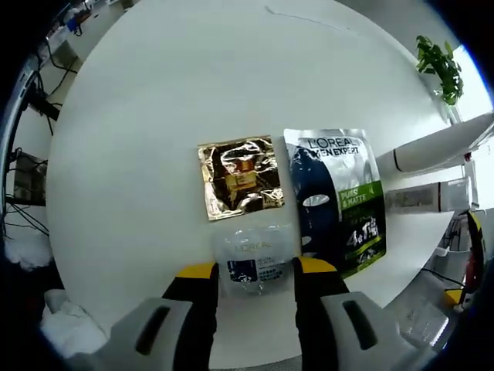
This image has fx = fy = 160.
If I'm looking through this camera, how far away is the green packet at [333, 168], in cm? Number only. 13.9
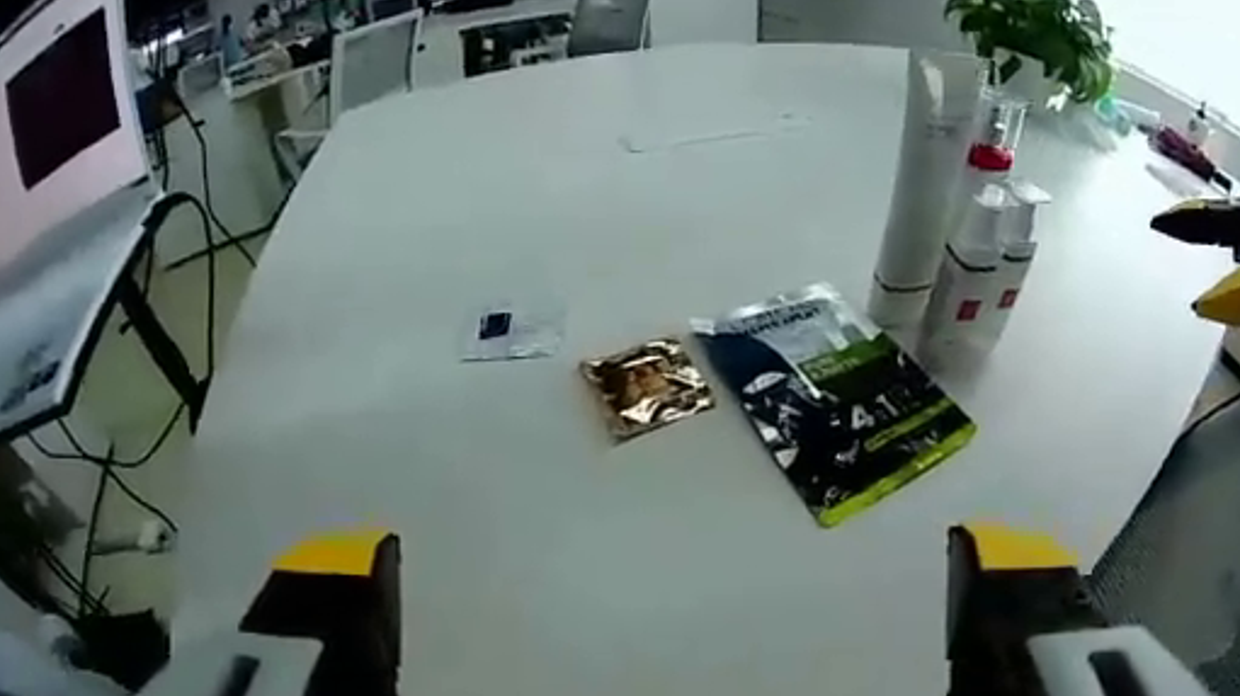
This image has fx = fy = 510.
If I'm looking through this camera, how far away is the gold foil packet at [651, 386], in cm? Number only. 29.5
